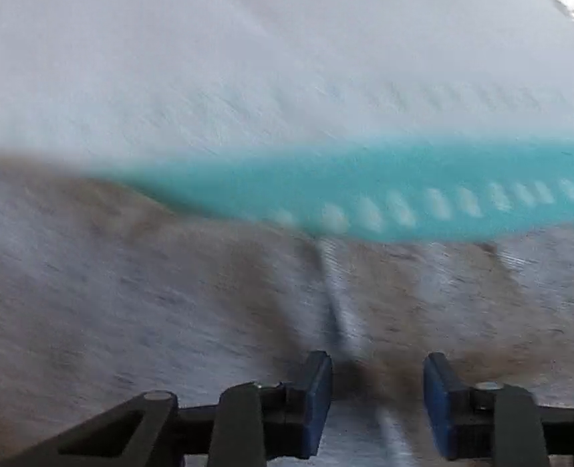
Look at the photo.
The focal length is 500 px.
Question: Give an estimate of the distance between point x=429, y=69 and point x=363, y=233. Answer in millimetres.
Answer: 155

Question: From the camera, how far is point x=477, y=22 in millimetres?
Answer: 381

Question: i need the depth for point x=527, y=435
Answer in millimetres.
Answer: 69

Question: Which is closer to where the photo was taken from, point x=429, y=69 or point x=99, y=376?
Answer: point x=99, y=376

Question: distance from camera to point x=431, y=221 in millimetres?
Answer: 258

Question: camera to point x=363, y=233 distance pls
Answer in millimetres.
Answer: 247

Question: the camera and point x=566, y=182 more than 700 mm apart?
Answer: no

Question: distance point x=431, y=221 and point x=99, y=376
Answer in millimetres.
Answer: 182

